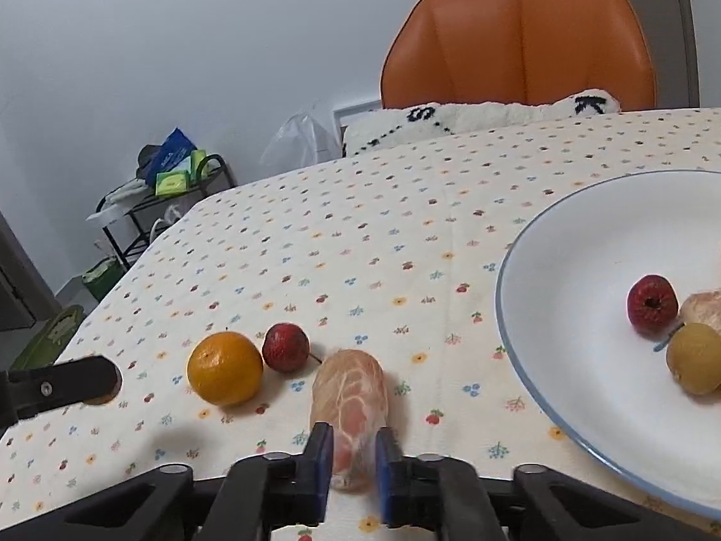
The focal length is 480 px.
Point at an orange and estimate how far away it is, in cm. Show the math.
Position in the image: (226, 365)
Endpoints: (189, 383), (260, 354)
Apparent size = √((260 − 189)² + (383 − 354)²) = 77 px
Physical size ≈ 4.0 cm
Distance = focal length × physical size / apparent size = 480 × 4.0 / 77 = 24.9 cm
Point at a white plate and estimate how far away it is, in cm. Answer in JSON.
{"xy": [568, 271], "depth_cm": 21.3}
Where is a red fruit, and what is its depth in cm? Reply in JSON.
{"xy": [653, 308], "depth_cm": 17.3}
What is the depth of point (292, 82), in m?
1.61
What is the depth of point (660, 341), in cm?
17.9
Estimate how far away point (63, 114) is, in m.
1.83
